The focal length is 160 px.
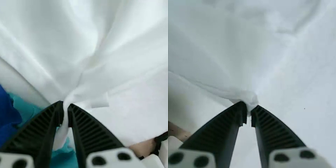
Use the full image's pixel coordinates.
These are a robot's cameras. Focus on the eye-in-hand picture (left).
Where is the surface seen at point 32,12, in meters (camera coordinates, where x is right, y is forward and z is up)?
(-0.039, 0.117, 0.054)

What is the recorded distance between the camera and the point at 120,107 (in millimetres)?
165

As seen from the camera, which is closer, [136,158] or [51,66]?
[136,158]

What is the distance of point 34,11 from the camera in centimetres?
11.7

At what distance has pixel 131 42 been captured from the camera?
13.5 cm

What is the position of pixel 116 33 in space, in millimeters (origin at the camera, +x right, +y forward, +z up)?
(26, 130, 41)

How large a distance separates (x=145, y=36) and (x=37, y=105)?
0.115m

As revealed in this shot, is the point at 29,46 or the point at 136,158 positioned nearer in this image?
the point at 136,158

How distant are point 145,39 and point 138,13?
0.021m

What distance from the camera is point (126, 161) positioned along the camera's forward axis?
3.00 inches

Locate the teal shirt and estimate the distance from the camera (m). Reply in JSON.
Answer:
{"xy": [24, 106], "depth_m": 0.141}

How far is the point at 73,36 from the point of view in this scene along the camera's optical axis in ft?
0.423

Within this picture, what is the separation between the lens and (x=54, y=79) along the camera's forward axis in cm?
14.3

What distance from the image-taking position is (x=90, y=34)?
131mm

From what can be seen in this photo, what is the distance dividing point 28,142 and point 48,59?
74 mm

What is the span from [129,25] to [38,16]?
7.1 centimetres

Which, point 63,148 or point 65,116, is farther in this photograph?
point 63,148

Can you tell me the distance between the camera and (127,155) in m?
0.079
